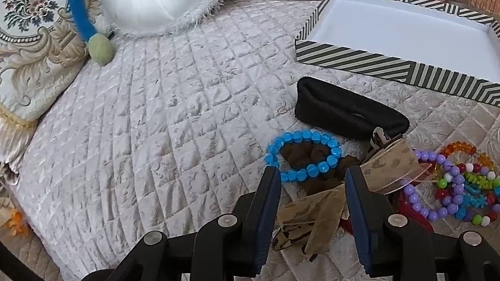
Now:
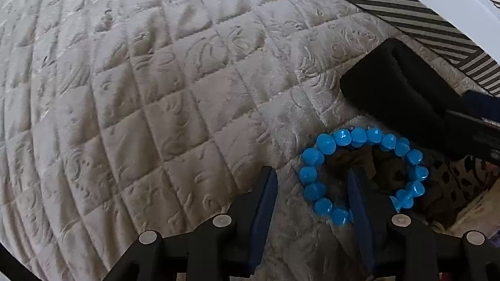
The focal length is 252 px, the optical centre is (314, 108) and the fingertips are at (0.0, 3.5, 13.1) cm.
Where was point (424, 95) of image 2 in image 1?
[332, 104]
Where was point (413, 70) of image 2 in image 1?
[323, 92]
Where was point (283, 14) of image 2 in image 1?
[270, 83]
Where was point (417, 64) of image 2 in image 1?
[327, 87]
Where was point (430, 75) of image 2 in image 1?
[339, 92]
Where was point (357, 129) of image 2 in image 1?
[300, 132]
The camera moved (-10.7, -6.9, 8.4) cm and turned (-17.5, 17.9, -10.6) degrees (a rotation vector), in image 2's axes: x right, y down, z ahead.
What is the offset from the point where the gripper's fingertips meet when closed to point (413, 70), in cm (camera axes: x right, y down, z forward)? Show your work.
Same point in image 1: (323, 92)
Lens distortion: small
With the camera's turn undone = (323, 92) rotated by (17.5, -17.9, 10.6) degrees = (251, 2)
Disparity in x = 251 − 413 = -162 px
Pixels from centre = 251 − 314 = -63 px
Depth = (focal length × move right − pixels from centre × move ahead) ÷ disparity = (252 × (-10.7) − (-63) × 8.4) ÷ (-162) = (-2696.4 − (-529.2)) ÷ (-162) = -2167.2 ÷ (-162) = 13.4 cm
Right of the camera ≈ 5.6 cm
Down from the camera ≈ -2.2 cm
From the fingertips = (right, down, depth) − fingertips = (5.6, -2.2, 13.4) − (0.0, 3.5, 13.1) = (5.6, -5.7, 0.3) cm
Between the fingers? no
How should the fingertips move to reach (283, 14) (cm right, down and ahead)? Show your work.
Same point in image 1: (270, 83)
Lens distortion: small
With the camera's turn undone = (270, 83) rotated by (17.5, -17.9, 10.6) degrees = (187, -26)
Disparity in x = 187 − 283 = -96 px
Pixels from centre = 187 − 314 = -127 px
Depth = (focal length × move right − pixels from centre × move ahead) ÷ disparity = (252 × (-10.7) − (-127) × 8.4) ÷ (-96) = (-2696.4 − (-1066.8)) ÷ (-96) = -1629.6 ÷ (-96) = 17.0 cm
Right of the camera ≈ -2.2 cm
Down from the camera ≈ -6.7 cm
From the fingertips = (right, down, depth) − fingertips = (-2.2, -6.7, 17.0) − (0.0, 3.5, 13.1) = (-2.2, -10.2, 3.9) cm
Between the fingers? no
